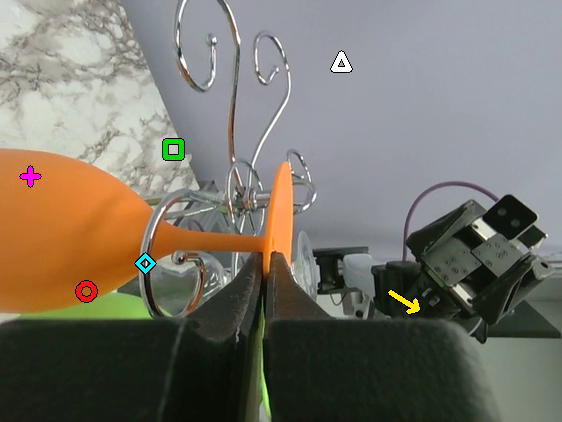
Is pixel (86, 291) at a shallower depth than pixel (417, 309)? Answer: yes
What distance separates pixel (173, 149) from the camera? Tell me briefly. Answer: From the lens, pixel (173, 149) is about 705 millimetres away.
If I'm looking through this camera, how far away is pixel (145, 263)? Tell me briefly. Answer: The range from the camera to pixel (145, 263) is 142 millimetres.
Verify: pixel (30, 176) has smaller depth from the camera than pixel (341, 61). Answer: yes
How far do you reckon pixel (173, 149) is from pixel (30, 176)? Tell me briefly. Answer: The distance from pixel (173, 149) to pixel (30, 176) is 587 millimetres.
